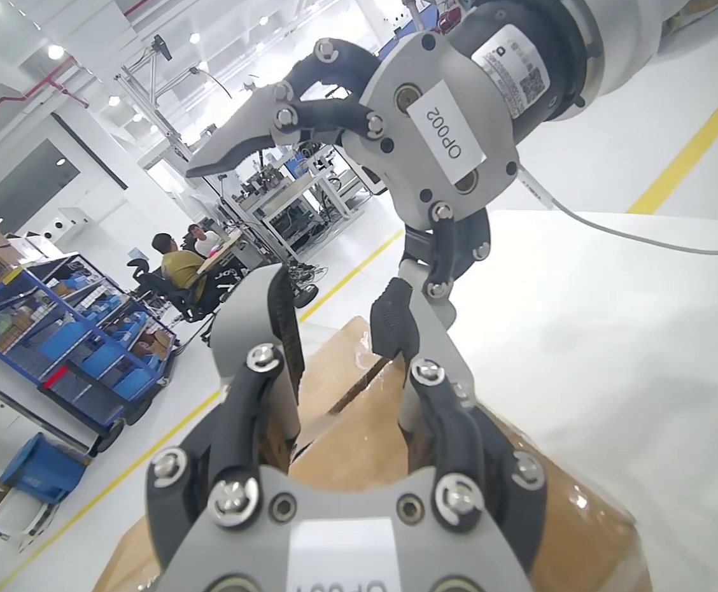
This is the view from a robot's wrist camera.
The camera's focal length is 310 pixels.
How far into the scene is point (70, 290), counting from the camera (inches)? about 115.6 in
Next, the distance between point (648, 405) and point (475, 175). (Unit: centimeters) about 26.6 cm
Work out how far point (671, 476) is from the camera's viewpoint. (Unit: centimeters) about 20.2 cm
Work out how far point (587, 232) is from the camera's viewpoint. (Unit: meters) about 0.421 m
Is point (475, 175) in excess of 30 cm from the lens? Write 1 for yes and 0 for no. 0
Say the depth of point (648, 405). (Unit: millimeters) about 241 mm
